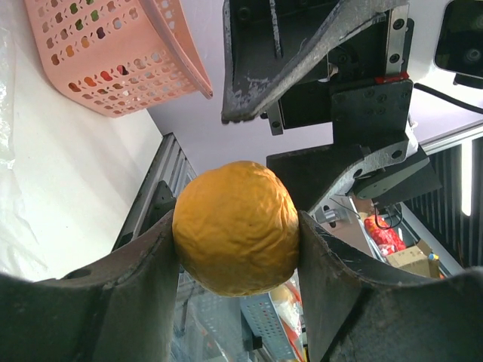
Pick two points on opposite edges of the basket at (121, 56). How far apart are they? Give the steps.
Actual span ≈ 23.3 cm
Edge pixels: (41, 58), (199, 58)
Span in pixels = 199 - 41 = 158 px
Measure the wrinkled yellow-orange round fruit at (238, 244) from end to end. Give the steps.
Actual span ≈ 5.2 cm
Edge pixels: (224, 165), (247, 295)
Span in pixels = √((247 - 224)² + (295 - 165)²) = 132 px
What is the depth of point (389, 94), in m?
0.189
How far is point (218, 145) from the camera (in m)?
0.780
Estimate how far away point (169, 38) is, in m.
0.323
